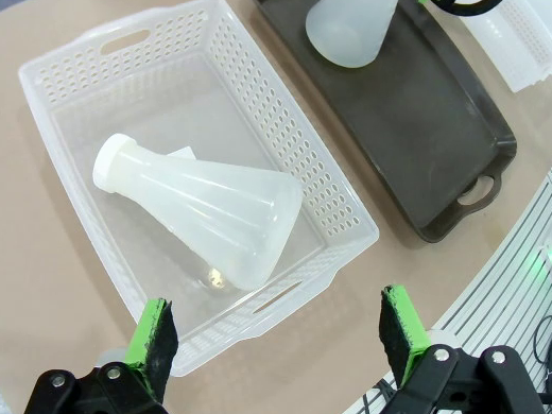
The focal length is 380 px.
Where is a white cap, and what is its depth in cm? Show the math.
Position in the image: (118, 141)
Opposite edges: (98, 188), (123, 134)
Size in the image = sqrt((123 - 98)**2 + (188 - 134)**2) = 60 px
True size ~ 5.1 cm
Distance from the camera = focal length * true size / size in the image = 380 * 5.1 / 60 = 32.3 cm
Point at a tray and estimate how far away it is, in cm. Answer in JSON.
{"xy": [420, 115], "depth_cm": 48.6}
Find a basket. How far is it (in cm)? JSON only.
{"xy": [177, 78], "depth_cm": 39.7}
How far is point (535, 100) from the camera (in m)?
0.619
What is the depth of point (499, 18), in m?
0.593
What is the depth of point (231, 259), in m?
0.288
